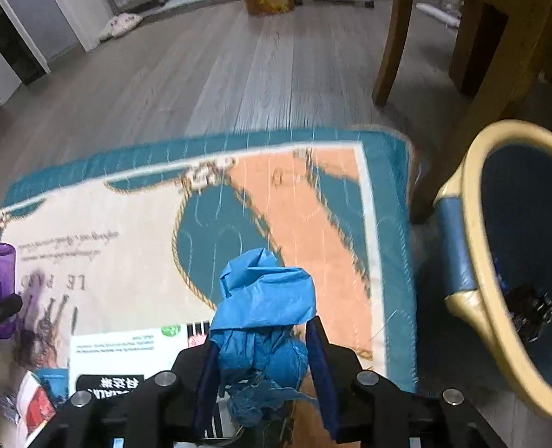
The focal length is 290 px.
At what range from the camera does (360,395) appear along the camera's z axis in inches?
2.69

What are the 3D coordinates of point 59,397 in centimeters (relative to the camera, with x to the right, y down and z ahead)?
(-17.3, 13.2, 14.5)

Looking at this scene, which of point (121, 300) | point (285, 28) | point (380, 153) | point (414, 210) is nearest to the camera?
point (121, 300)

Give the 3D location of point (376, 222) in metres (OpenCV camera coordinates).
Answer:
(0.068, -0.002, 0.187)

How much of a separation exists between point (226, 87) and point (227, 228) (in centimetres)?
60.7

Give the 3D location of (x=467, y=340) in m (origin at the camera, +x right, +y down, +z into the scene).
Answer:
(0.290, 0.163, 0.330)

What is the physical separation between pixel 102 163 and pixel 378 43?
0.861m

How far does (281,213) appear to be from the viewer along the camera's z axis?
0.203m

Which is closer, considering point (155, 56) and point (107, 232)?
point (107, 232)

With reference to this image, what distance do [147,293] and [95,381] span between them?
0.255ft

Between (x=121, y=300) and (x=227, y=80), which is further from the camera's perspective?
(x=227, y=80)

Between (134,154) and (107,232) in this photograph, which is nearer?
(107,232)

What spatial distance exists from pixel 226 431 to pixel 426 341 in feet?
1.091

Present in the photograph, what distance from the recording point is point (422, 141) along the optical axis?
0.520 m

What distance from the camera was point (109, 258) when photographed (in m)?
0.209

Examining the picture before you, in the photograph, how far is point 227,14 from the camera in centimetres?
100.4

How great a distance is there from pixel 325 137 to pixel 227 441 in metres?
0.231

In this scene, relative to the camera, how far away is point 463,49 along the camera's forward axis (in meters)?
0.506

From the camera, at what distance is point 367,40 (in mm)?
749

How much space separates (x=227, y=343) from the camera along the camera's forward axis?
92 millimetres

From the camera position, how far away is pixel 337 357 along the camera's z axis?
86 mm

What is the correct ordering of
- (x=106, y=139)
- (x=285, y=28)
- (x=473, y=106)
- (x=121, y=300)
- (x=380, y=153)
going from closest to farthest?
1. (x=121, y=300)
2. (x=380, y=153)
3. (x=473, y=106)
4. (x=106, y=139)
5. (x=285, y=28)
